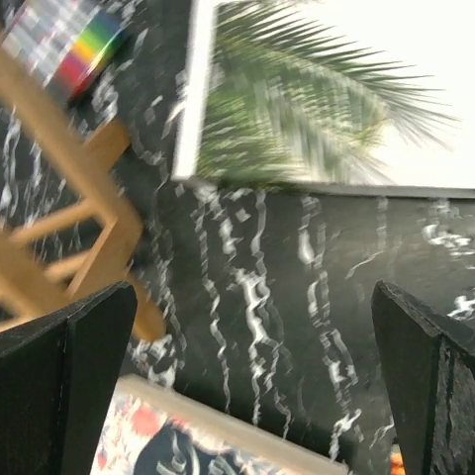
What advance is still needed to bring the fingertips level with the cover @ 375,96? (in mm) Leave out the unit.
194
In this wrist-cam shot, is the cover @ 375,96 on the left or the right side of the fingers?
right
